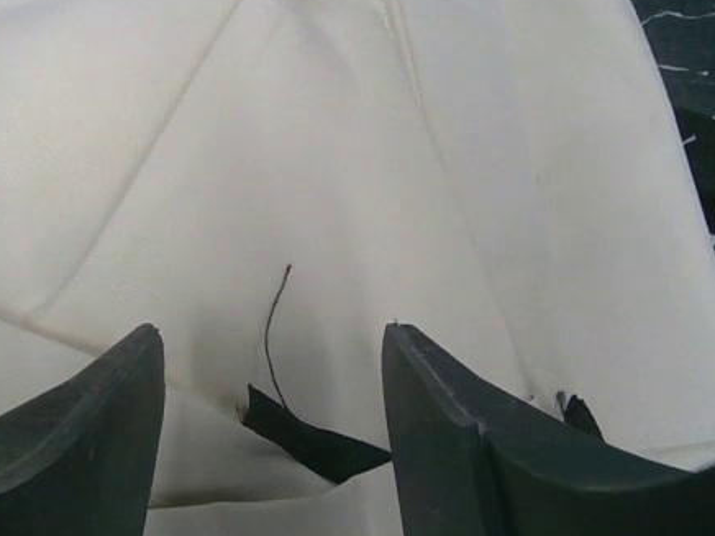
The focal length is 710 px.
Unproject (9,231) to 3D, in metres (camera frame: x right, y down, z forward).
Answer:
(-0.092, -0.009, 0.179)

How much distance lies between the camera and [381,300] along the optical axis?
0.193m

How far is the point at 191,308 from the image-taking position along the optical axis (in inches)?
7.10

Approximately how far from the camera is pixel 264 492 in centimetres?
17.7

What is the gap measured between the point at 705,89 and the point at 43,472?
10.67 inches

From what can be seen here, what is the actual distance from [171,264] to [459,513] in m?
0.112

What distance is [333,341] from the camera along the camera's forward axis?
188mm

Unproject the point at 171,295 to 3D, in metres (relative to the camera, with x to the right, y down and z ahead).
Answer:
(-0.048, 0.007, 0.180)

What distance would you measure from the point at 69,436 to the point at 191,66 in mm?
141

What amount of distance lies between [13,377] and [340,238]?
0.091 metres

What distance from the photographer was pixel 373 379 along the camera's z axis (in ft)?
0.615

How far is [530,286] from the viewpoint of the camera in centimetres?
21.0

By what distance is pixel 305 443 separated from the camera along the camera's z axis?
0.179 meters

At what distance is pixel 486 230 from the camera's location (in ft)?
0.691

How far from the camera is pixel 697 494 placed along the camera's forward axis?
0.045m

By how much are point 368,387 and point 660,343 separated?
3.53 inches

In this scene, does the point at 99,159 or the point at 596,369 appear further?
the point at 596,369

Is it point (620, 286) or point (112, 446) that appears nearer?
point (112, 446)

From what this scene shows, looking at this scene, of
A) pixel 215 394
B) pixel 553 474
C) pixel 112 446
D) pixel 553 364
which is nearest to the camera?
pixel 553 474

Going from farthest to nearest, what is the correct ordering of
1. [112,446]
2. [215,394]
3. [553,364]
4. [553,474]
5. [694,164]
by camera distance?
[694,164]
[553,364]
[215,394]
[112,446]
[553,474]

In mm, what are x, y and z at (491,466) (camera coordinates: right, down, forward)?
(14, 22, 81)

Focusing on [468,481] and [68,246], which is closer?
[468,481]

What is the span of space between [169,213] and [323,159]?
45mm
